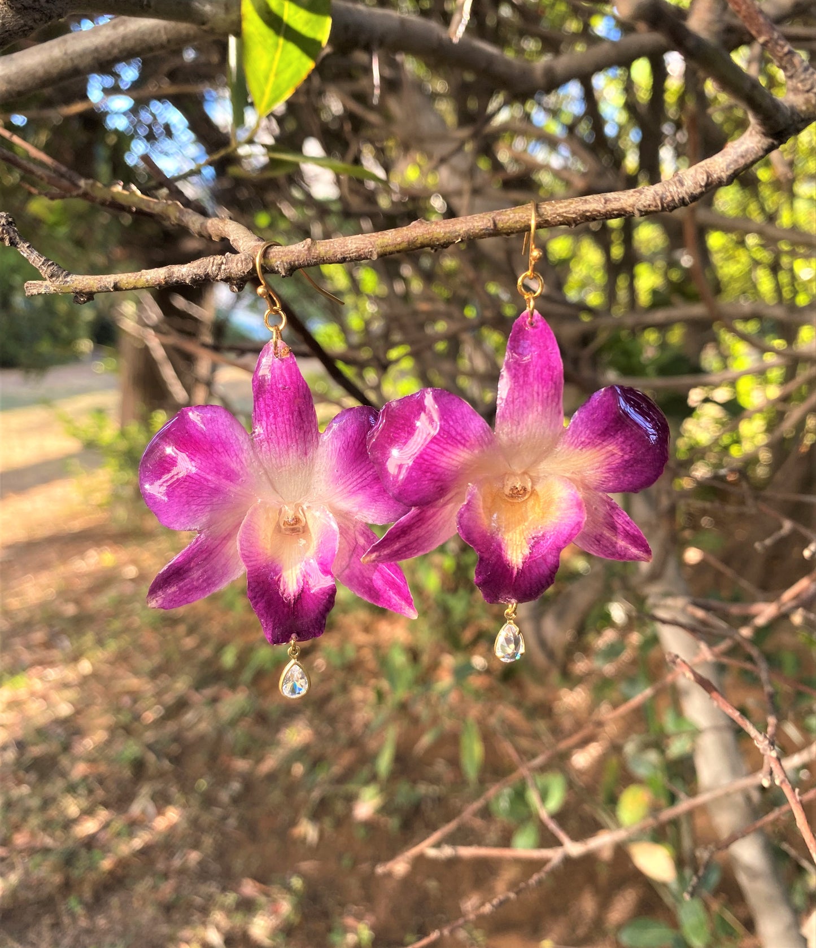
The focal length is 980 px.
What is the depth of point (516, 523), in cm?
19.8
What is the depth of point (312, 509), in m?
0.207
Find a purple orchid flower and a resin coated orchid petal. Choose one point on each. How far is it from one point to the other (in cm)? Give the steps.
Purple orchid flower: at (273, 504), depth ≈ 20.7 cm
Resin coated orchid petal: at (283, 424), depth ≈ 20.0 cm
Gap in the image plane ≈ 1.7 cm
Depth gap = 20.7 − 20.0 = 0.7 cm
Total distance = √(gap in the image plane² + depth gap²) = √(1.7² + 0.7²) = 1.8 cm
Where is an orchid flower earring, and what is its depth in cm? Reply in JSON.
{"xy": [519, 471], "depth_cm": 20.0}
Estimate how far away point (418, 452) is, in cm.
18.5
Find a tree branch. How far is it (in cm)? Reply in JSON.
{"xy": [393, 239], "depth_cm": 17.5}
